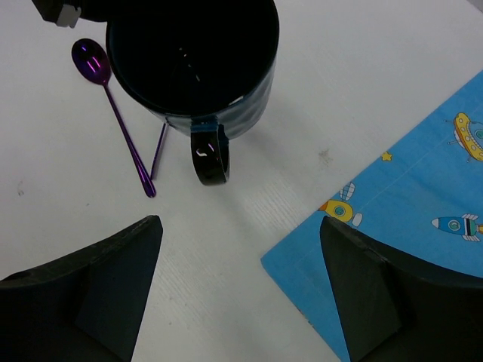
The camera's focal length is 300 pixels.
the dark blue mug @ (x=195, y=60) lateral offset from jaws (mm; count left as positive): +33
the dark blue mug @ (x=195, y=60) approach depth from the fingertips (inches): 4.9
